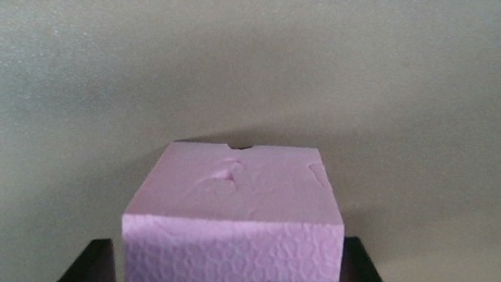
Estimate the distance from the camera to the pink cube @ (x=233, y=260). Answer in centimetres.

~11.3 centimetres

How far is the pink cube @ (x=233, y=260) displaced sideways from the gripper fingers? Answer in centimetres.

Right: 0.5 centimetres

